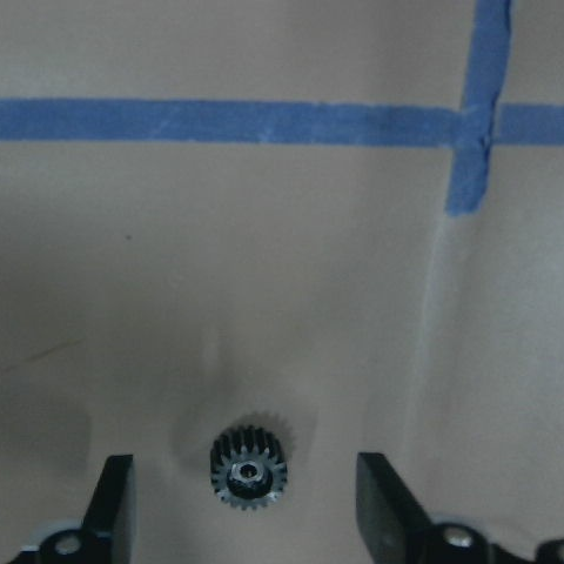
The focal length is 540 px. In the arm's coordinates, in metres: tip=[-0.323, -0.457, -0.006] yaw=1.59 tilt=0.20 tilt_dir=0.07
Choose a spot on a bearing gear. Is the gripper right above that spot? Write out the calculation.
Bearing gear: pixel (248, 471)
Where the gripper would land: (243, 478)
Error right in the picture ≈ 0.001 m
Error up in the picture ≈ 0.002 m
Picture right, in the arm's axes = (cos(yaw), sin(yaw)) = (cos(1.59), sin(1.59)) = (-0.019, 1.000)
Picture up, in the arm's axes = (-sin(yaw), cos(yaw)) = (-1.000, -0.019)
Move = error right × picture right + error up × picture up = 0.001 × (-0.019, 1.000) + 0.002 × (-1.000, -0.019) = (-0.002, 0.001) m
New position = tip + move = (-0.323, -0.457) + (-0.002, 0.001) = (-0.325, -0.456) m
Distance to move = √((-0.002)² + 0.001²) = 0.002 m
Lined up (within 0.02 m)? 0.002 < 0.02, so yes
